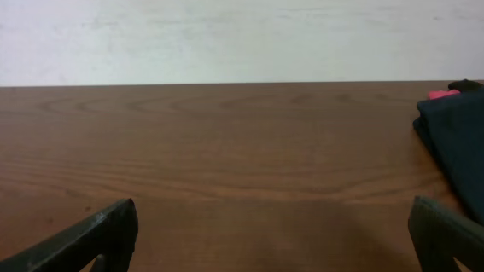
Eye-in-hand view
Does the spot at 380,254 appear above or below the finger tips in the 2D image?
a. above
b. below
b

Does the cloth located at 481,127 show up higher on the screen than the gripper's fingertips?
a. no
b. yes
b

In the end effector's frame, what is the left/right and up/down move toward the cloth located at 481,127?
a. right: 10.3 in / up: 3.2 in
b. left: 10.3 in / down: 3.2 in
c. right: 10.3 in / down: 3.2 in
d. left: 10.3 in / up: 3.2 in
c

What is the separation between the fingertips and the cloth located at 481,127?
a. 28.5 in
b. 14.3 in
b

